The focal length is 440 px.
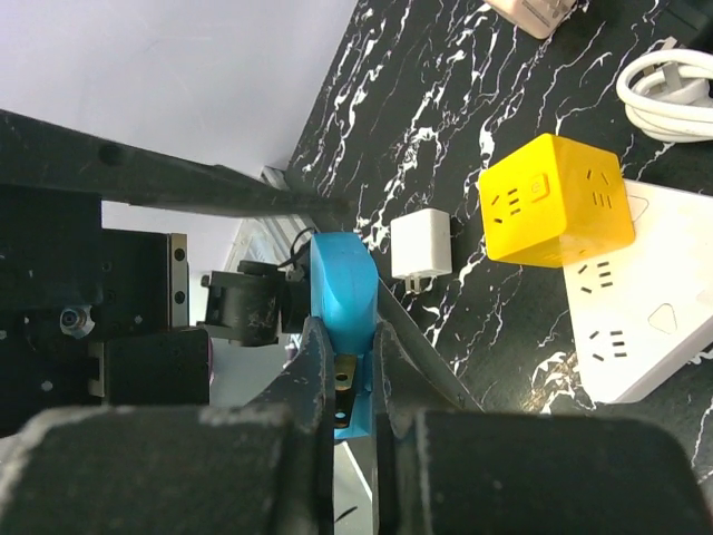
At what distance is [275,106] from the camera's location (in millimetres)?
675

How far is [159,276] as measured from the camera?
197 mm

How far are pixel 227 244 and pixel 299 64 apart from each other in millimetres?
333

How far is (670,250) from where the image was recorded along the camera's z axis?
0.231m

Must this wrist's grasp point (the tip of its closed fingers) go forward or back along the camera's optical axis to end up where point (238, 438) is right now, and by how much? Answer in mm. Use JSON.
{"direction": "back", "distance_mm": 111}

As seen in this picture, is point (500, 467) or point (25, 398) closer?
point (500, 467)

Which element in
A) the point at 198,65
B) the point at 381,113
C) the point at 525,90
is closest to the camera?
the point at 525,90

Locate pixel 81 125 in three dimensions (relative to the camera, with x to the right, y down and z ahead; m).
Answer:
(-0.372, -0.196, 0.575)

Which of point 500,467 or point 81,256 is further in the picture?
point 81,256

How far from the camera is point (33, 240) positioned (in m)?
0.142

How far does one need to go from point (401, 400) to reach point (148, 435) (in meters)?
0.054

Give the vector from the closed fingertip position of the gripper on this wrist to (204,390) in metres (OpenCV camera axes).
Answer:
(-0.071, 0.036, 0.053)

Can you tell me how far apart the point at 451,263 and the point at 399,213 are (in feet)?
0.306

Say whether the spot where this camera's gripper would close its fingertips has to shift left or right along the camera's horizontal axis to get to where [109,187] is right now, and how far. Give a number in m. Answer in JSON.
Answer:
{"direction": "left", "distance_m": 0.079}

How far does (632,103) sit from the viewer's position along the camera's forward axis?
251 mm

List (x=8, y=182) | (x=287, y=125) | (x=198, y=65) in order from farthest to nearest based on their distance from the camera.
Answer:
1. (x=287, y=125)
2. (x=198, y=65)
3. (x=8, y=182)

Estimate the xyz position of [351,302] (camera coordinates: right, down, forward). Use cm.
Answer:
(-0.3, 0.9, 12.7)

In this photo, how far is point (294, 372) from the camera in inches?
3.78

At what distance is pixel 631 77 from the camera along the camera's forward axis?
0.256m

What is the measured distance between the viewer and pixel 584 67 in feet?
1.055

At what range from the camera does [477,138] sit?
39.3 cm

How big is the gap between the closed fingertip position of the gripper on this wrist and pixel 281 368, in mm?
496

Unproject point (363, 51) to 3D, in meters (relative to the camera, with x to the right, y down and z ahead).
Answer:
(0.004, -0.277, 0.546)

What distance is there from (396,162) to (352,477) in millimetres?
347

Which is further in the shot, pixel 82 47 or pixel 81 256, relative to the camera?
pixel 82 47

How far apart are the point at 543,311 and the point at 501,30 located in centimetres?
25.0

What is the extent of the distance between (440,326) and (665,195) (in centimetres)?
21.3
